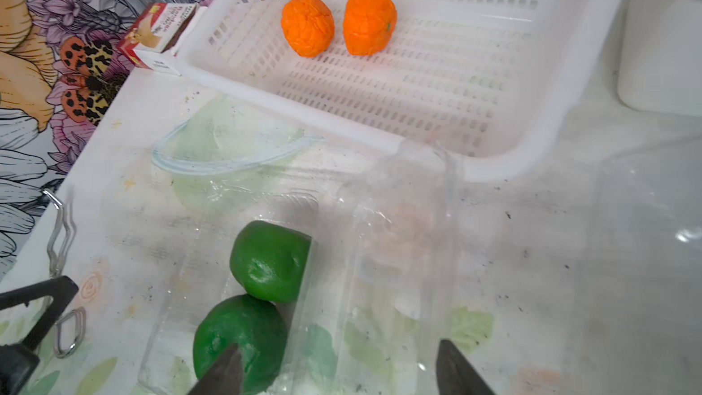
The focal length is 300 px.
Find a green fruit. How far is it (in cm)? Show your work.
Pixel: (244, 321)
Edges: (200, 325), (281, 361)
Size in the image = sqrt((281 - 200)**2 + (361 - 325)**2) = 89 px
True size ~ 6.8 cm
Depth = focal length * true size / size in the image = 300 * 6.8 / 89 = 22.9 cm
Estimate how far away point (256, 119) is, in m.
0.392
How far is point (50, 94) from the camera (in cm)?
50.4
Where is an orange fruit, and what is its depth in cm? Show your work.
Pixel: (307, 16)
Edges: (286, 39), (330, 10)
Size in the image = sqrt((330 - 286)**2 + (39 - 10)**2) = 53 px
True size ~ 6.2 cm
Depth = focal length * true size / size in the image = 300 * 6.2 / 53 = 35.1 cm
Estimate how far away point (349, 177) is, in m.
0.313
